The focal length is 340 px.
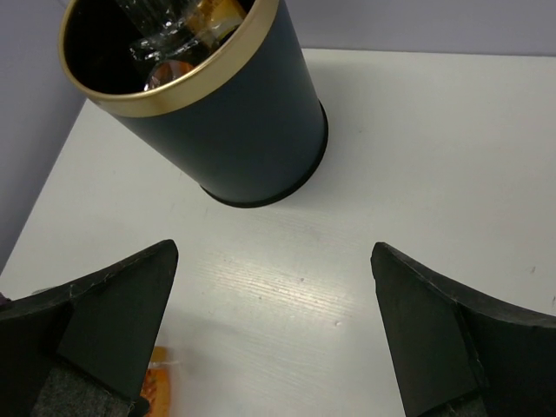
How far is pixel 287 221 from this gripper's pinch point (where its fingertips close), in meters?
0.337

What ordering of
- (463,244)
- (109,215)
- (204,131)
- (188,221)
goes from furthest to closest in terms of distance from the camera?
(109,215) > (188,221) > (463,244) > (204,131)

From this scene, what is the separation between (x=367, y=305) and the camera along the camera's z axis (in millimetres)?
421

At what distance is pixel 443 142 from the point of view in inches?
18.11

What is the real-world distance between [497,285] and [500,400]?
1.274ft

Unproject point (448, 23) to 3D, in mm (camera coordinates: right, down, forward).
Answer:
(220, -246, 456)

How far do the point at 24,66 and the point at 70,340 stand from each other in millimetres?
767

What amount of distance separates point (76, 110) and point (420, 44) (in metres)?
0.702

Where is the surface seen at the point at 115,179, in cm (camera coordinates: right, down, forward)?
(-30.4, -4.7, 60.4)

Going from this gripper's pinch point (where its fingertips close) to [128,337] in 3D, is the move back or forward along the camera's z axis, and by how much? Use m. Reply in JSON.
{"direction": "back", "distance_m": 0.043}

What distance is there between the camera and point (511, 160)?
1.404 ft

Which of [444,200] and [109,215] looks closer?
[444,200]

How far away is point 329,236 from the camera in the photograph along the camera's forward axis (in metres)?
0.462

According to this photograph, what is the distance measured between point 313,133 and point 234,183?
12.4 cm

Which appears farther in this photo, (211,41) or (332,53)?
(332,53)

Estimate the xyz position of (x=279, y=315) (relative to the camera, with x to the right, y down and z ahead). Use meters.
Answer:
(-0.008, 0.144, 0.447)

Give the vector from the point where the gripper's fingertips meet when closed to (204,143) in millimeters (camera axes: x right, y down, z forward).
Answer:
(-75, -81, 192)

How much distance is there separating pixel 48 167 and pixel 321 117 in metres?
0.592

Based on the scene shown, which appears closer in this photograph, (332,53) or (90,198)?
(332,53)

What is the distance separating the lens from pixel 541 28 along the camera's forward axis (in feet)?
1.383

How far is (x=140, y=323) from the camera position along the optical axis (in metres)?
0.115

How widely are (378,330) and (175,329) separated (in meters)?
0.279

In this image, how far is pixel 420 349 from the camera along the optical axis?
9.6 centimetres

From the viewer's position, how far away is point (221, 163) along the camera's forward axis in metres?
0.383

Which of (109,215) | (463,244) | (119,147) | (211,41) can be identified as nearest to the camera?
(211,41)

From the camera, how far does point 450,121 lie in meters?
0.467

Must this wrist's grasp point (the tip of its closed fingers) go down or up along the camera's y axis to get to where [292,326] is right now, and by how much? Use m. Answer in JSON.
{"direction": "down", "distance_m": 0.136}
